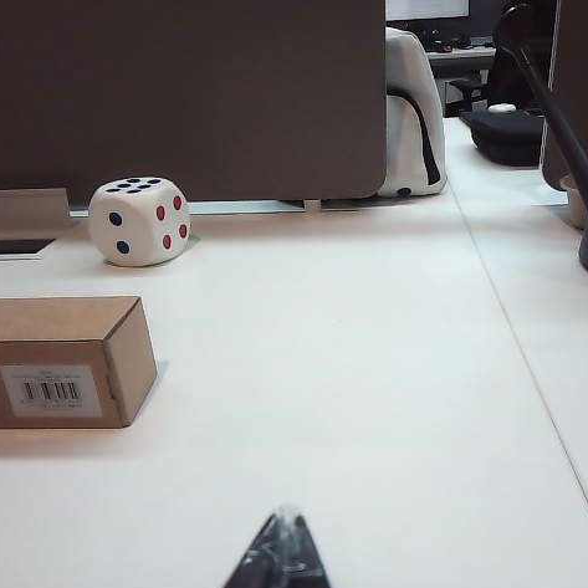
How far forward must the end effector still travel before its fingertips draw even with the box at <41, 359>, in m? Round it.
About 0.22 m, forward only.
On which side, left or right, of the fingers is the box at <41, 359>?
For the box at <41, 359>, it's left.
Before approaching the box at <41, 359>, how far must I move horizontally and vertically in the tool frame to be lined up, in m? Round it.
Shift 0.18 m to the left and 0.14 m down.
